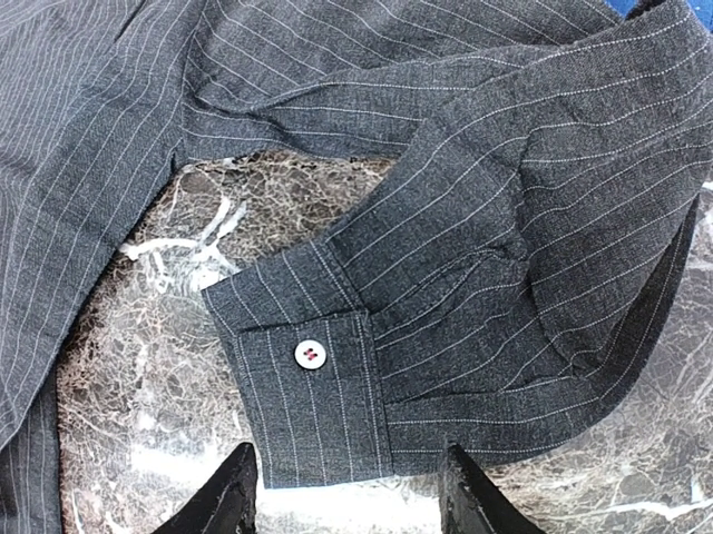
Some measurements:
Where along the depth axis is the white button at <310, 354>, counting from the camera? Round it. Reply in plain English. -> In camera coordinates, the white button at <310, 354> has a depth of 14 cm.
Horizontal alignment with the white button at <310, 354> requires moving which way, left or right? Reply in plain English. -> To bring the tool in line with the white button at <310, 354>, nudge it left.
